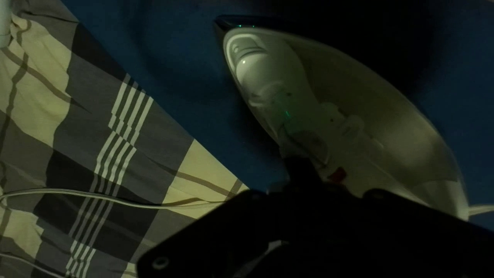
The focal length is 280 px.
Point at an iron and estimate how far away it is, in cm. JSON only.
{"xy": [254, 73], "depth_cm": 20.1}
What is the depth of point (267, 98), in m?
0.189
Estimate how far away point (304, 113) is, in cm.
18.1
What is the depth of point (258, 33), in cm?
22.2
